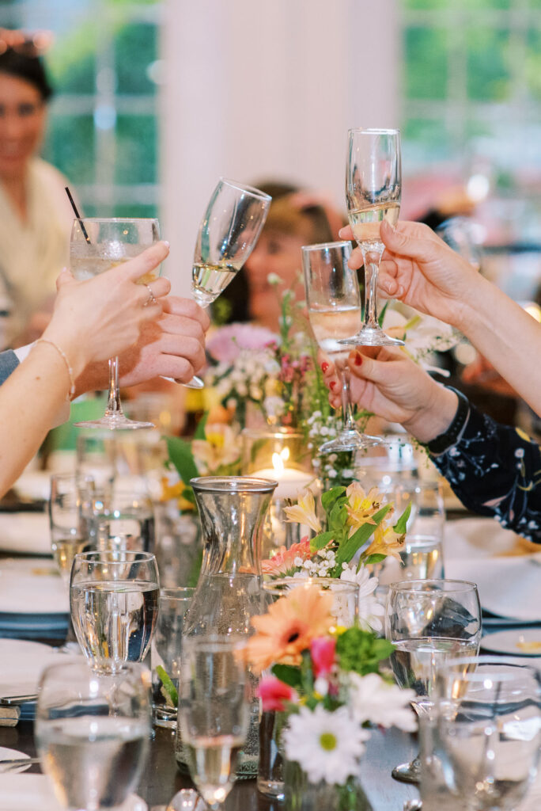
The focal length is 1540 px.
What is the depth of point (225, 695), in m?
1.088
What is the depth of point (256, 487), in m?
1.253
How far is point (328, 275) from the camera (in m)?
1.512
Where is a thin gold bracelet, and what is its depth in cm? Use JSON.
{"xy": [64, 359], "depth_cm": 129.0}
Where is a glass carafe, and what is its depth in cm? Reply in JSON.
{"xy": [230, 576], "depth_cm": 126.0}
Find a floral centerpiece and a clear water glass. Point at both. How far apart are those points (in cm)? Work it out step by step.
Floral centerpiece: pixel (342, 542), depth ≈ 130.3 cm
Clear water glass: pixel (99, 260), depth ≈ 145.3 cm
Difference in the image plane ≈ 33.6 cm
Depth difference = 145.3 - 130.3 = 15.0 cm
Straight-line distance = √(difference in the image plane² + depth difference²) = √(33.6² + 15.0²) = 36.8 cm
